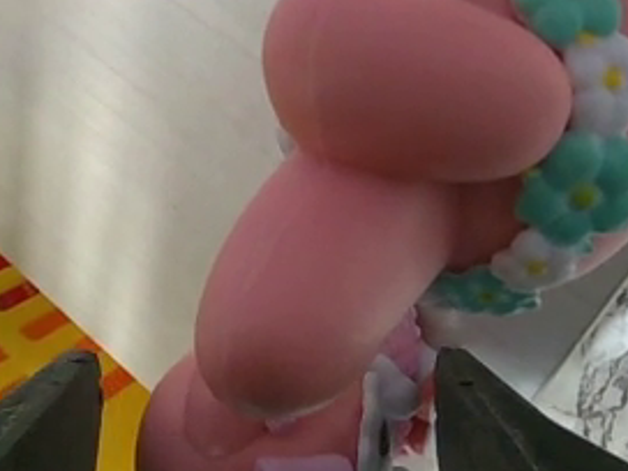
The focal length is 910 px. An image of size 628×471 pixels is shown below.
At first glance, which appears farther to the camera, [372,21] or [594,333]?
[594,333]

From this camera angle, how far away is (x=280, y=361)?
0.237 ft

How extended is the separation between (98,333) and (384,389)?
11.3 centimetres

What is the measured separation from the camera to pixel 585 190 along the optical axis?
7.8 centimetres

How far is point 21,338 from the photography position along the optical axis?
0.258 m

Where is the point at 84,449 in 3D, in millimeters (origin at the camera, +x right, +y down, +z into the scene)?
(-35, 32, 135)

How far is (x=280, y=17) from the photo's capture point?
7.5 centimetres

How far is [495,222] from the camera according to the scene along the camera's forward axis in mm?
80

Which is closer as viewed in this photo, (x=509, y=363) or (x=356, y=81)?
(x=356, y=81)

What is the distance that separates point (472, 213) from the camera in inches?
3.14

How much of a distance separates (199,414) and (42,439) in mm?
23

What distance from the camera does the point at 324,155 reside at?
0.075 meters

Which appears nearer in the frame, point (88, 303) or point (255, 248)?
point (255, 248)

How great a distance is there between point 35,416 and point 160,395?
26 mm

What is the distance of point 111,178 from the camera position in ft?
0.655

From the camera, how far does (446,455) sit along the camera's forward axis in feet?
0.455

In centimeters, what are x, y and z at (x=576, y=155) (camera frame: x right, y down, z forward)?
(2.2, -0.7, 7.6)

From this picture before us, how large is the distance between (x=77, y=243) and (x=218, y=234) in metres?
0.050

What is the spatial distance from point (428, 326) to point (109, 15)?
87 millimetres

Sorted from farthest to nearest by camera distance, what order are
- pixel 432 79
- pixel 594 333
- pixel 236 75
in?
pixel 594 333 → pixel 236 75 → pixel 432 79

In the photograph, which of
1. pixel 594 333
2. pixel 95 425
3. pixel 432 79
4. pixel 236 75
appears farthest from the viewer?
pixel 594 333

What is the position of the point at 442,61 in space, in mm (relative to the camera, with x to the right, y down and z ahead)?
(10, -13, 70)

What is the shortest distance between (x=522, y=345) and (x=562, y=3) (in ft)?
0.279
